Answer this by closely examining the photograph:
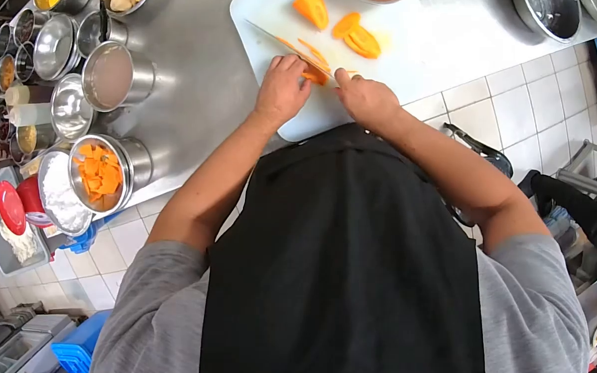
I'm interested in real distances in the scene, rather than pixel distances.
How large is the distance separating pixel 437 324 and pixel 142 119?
2.317 feet

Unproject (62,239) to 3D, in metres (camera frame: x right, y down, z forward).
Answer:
(-0.897, 0.231, 0.901)

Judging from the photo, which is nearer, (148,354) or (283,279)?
(148,354)

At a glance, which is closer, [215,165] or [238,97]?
[215,165]

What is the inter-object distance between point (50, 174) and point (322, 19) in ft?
2.58

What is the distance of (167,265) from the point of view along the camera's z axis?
30.7 cm

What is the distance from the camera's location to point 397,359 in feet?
0.59

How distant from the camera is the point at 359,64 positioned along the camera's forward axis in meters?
0.58

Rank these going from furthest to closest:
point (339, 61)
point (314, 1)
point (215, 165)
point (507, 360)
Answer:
point (339, 61)
point (314, 1)
point (215, 165)
point (507, 360)

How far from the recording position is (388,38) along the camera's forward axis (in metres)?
0.56

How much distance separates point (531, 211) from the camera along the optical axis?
1.082 ft

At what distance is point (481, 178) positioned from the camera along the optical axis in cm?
37.6

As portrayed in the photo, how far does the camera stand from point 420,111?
131.3 centimetres

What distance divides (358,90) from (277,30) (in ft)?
0.72

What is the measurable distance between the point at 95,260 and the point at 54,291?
0.58 metres

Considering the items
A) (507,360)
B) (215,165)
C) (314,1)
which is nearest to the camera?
(507,360)

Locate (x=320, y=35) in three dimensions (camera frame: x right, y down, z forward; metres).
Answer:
(0.048, -0.303, 0.564)

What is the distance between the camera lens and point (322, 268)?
25.2 cm

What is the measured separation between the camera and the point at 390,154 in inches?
16.46

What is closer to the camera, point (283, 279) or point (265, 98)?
point (283, 279)

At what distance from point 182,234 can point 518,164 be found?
5.244 feet

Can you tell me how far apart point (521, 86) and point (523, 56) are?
88.1 cm

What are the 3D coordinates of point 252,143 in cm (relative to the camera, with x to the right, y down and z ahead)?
(-7.6, -7.1, 50.2)
